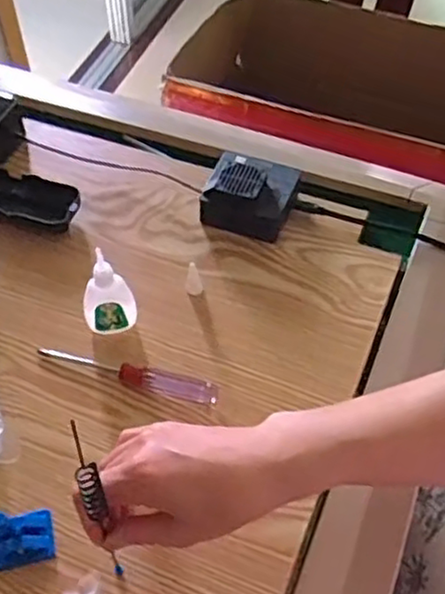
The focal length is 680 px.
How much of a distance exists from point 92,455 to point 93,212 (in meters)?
0.262

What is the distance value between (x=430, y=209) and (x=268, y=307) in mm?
197

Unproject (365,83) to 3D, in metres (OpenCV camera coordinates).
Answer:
(0.200, -0.299, 0.988)

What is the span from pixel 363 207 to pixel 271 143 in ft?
0.430

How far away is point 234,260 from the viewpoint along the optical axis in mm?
622

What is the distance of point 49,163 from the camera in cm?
69.0

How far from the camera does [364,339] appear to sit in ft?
1.886

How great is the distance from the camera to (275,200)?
62.7cm

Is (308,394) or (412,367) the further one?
(412,367)

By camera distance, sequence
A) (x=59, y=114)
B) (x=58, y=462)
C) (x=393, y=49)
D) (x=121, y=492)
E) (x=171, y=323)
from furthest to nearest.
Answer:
(x=393, y=49)
(x=59, y=114)
(x=171, y=323)
(x=58, y=462)
(x=121, y=492)

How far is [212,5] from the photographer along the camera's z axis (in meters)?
2.316

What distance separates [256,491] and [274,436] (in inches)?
1.35

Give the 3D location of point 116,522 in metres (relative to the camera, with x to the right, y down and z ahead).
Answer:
(-0.064, 0.135, 0.397)

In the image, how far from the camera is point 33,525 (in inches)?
17.97

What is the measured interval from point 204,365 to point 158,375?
4.1 centimetres

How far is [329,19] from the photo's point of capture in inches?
36.89

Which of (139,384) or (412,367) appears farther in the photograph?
(412,367)

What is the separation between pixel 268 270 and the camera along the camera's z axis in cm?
61.8

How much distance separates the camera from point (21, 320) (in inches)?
22.82

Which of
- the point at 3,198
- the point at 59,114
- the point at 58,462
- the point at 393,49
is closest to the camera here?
the point at 58,462

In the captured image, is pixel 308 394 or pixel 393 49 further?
pixel 393 49

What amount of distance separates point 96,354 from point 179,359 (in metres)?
0.068

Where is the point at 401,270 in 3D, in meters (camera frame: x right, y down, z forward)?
(0.160, -0.023, 0.629)
